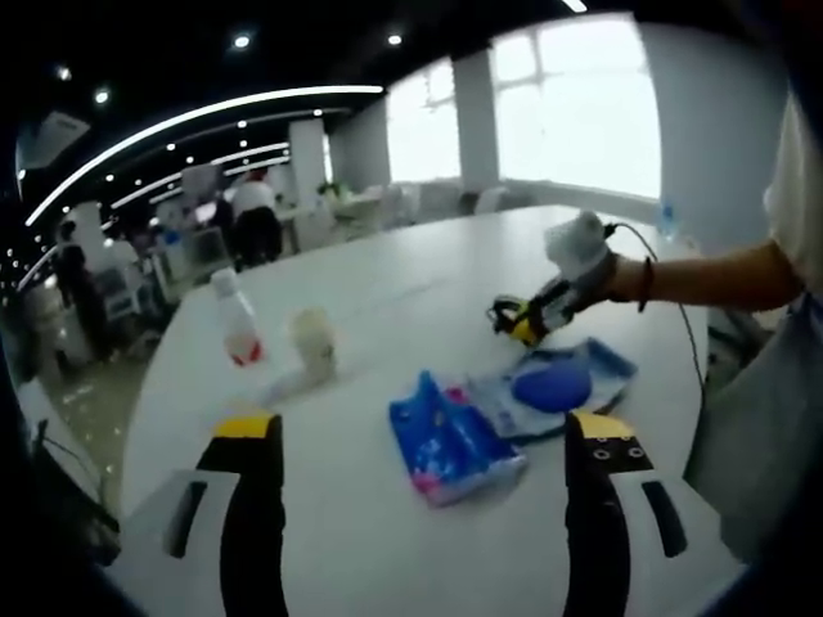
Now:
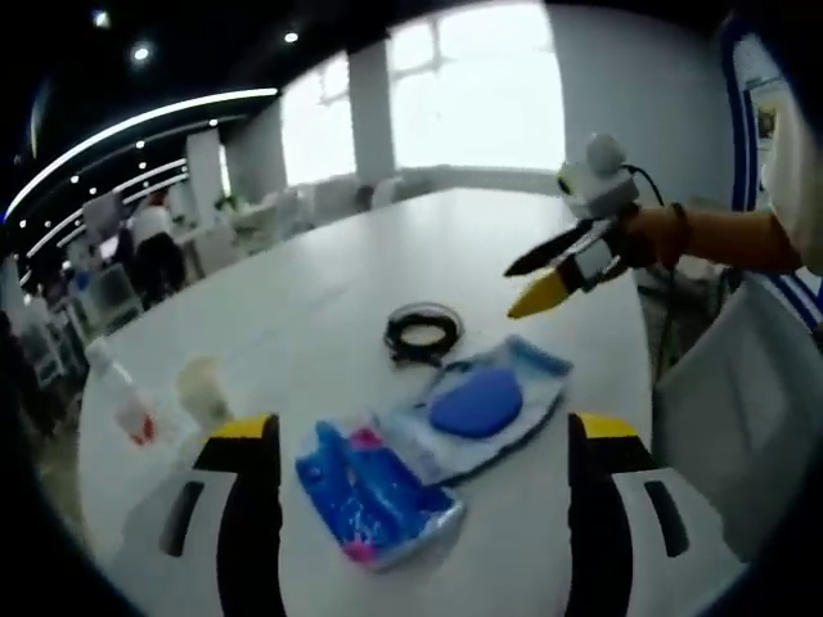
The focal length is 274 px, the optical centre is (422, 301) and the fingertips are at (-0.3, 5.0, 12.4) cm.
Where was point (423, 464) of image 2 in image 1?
[501, 421]
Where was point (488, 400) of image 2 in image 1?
[561, 384]
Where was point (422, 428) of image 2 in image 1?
[505, 395]
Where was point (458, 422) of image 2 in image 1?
[534, 397]
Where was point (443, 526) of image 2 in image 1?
[506, 471]
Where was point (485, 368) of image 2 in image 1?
[565, 359]
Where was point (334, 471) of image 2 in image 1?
[424, 414]
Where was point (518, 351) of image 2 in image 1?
[595, 351]
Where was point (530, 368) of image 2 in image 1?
[602, 365]
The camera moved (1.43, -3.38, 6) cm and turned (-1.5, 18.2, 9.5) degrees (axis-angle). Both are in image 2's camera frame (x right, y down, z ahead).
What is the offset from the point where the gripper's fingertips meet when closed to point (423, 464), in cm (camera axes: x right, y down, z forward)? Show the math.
In image 1: (501, 421)
Lens distortion: too large to triangulate
Depth ≈ 19.9 cm
Right of the camera ≈ 0.1 cm
Down from the camera ≈ 13.6 cm
From the fingertips = (right, down, depth) − fingertips = (0.1, 13.6, 19.9) − (-0.3, 5.0, 12.4) = (0.4, 8.6, 7.5) cm
Would closing now pinch that exact spot? no
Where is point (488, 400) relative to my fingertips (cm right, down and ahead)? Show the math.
In image 1: (561, 384)
Lens distortion: large, but it mostly cancels out here
Without the rotation = (561, 384) rotated by (1.5, -18.2, -9.5) degrees = (473, 353)
Disparity in y = 353 − 400 = -47 px
Pixels from centre = 353 − 301 = 52 px
Depth = (focal length × move down − pixels from centre × move ahead) / disparity = (274 × (-3.38) − 52 × 6) / (-47) = (-926.12 − 312) / (-47) = -1238.12 / (-47) = 26.3 cm
Right of the camera ≈ 6.7 cm
Down from the camera ≈ 10.2 cm
From the fingertips = (right, down, depth) − fingertips = (6.7, 10.2, 26.3) − (-0.3, 5.0, 12.4) = (7.0, 5.2, 13.9) cm
Would closing now pinch that exact spot? no
